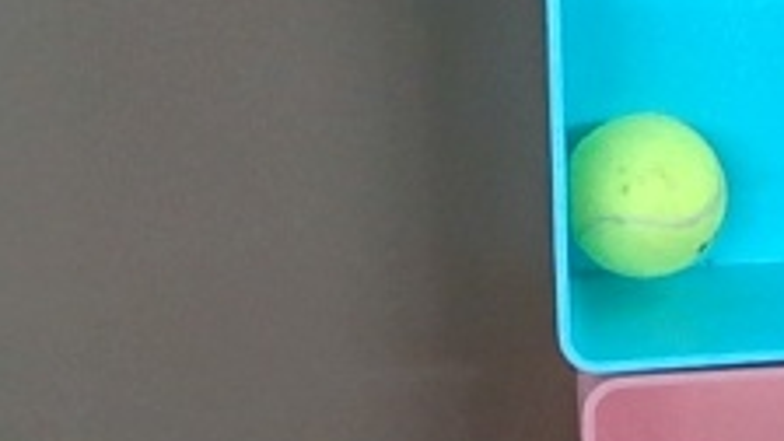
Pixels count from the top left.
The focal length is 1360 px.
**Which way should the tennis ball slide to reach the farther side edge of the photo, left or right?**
left

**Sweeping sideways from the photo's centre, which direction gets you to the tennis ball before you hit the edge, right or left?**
right

